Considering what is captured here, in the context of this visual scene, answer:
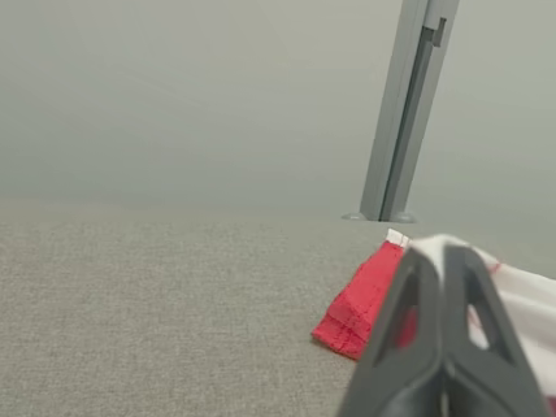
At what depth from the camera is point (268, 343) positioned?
1.147 feet

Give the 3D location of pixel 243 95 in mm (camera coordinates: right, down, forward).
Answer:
(-35, -129, 770)

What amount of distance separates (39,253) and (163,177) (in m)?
0.392

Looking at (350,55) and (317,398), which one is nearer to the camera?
(317,398)

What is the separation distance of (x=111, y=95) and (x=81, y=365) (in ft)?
1.581

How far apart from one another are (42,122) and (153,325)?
0.468 meters

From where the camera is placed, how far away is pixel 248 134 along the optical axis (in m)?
0.790

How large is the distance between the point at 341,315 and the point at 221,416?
89mm

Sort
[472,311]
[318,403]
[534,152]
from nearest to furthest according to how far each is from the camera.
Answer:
[472,311] → [318,403] → [534,152]

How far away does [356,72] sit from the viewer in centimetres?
77.2

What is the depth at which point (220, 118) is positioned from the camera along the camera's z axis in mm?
778

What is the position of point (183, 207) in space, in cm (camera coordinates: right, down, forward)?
(-10.4, -0.1, 81.0)

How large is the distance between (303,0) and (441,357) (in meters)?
0.698

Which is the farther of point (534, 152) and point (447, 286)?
point (534, 152)

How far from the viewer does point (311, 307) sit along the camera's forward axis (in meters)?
0.386

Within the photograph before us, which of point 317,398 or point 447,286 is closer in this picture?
point 447,286

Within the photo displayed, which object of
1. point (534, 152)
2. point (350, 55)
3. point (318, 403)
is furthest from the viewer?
point (534, 152)

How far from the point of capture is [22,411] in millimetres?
293

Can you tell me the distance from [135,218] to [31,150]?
0.339 meters

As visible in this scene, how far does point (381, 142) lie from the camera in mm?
814

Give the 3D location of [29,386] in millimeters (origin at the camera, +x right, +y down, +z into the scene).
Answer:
(-103, 76, 308)

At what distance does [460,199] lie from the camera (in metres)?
0.869

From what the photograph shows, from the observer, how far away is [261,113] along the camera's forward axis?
78.1cm
